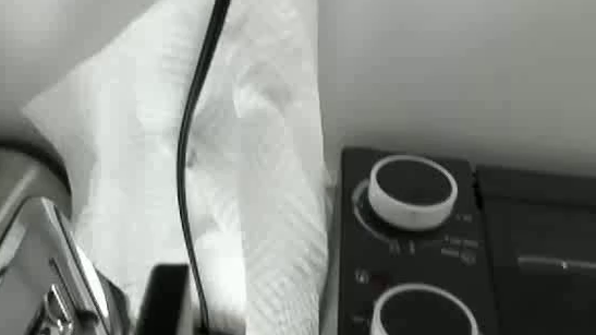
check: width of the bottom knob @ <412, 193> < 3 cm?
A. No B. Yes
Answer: A
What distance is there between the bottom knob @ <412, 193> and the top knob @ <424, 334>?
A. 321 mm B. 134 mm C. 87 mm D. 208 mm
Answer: C
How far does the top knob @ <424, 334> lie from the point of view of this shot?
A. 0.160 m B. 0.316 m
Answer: B
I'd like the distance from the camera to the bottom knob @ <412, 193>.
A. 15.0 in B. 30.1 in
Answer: A
